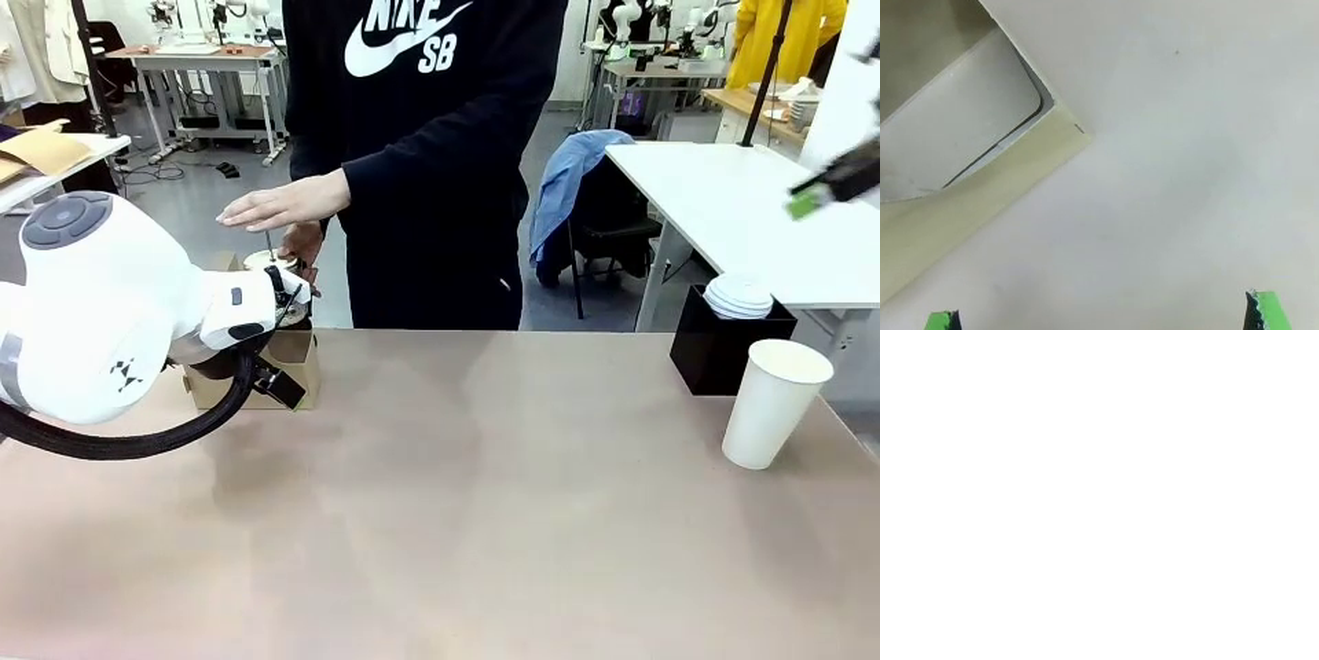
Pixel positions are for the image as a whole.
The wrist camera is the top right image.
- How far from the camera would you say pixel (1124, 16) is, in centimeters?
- Approx. 24.9 cm
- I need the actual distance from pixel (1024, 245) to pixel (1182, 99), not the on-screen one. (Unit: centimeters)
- Approx. 10.6 cm
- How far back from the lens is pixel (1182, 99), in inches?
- Approx. 9.4 in
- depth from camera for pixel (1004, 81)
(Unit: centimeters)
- Approx. 25.3 cm
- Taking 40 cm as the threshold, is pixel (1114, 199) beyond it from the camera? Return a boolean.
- False
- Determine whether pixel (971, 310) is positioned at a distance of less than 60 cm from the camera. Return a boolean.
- True
